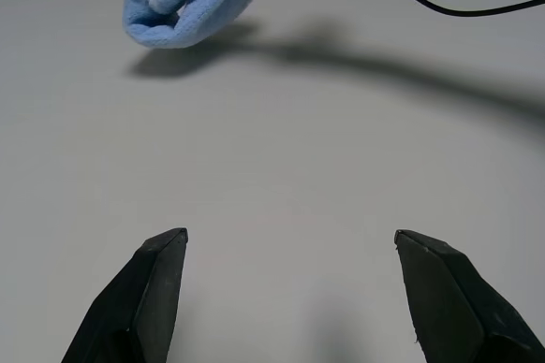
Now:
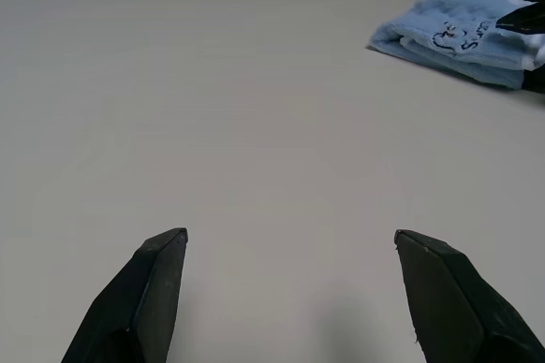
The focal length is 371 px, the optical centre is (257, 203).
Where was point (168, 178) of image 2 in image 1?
out of view
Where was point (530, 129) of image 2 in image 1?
[326, 91]
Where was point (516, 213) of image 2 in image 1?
[322, 185]
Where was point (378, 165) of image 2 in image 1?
[186, 174]
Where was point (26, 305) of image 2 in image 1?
out of view
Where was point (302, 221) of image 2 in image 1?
[109, 270]
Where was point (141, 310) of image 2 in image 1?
on the gripper
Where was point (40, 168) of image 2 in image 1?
out of view
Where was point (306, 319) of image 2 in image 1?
out of view
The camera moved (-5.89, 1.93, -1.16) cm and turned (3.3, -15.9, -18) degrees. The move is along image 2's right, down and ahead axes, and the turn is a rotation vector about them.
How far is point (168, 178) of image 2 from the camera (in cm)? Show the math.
Same point in image 1: out of view, so can't triangulate
Estimated depth ~ 24.3 cm
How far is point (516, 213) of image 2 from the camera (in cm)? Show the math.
Same point in image 1: (322, 185)
Lens distortion: small
Without the rotation = (322, 185) rotated by (-3.3, 15.9, 18) degrees = (434, 246)
Parallax in x = 434 - 516 = -82 px
Pixels from centre = 434 - 257 = 177 px
Depth = (focal length * move right - pixels from centre * move ahead) / parallax = (371 * (-5.89) - 177 * (-1.16)) / (-82) = (-2185.19 - (-205.32)) / (-82) = -1979.87 / (-82) = 24.1 cm
